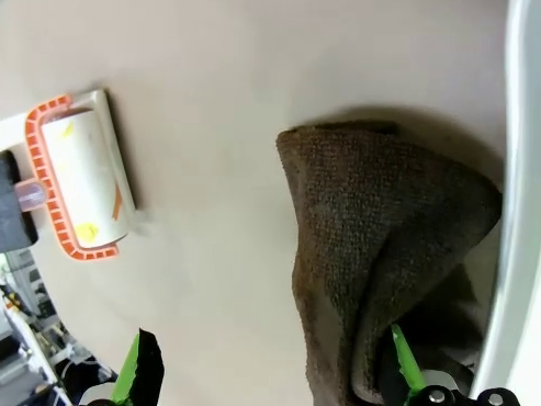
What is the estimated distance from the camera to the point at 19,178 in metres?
0.290

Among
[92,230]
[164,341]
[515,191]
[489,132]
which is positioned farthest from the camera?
[164,341]

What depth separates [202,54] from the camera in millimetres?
220

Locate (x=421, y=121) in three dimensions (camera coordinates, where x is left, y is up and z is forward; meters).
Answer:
(-0.064, 0.035, 0.159)

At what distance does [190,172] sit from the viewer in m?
0.267

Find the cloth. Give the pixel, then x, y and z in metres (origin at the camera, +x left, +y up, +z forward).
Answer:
(383, 266), at (-0.039, -0.022, 0.134)

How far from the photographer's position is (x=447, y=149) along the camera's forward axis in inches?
6.15

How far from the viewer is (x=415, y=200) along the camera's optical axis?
0.430ft

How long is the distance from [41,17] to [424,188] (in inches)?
15.28

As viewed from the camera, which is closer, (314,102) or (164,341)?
(314,102)

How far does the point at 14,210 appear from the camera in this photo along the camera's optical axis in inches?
11.34

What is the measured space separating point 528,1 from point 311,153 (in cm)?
9.7

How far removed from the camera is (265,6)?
18.3cm

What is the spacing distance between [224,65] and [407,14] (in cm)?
10.6

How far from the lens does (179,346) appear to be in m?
0.387

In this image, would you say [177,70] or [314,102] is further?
[177,70]

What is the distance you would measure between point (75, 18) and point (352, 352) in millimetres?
327

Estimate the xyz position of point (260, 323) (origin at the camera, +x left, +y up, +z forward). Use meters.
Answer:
(0.007, -0.087, 0.281)
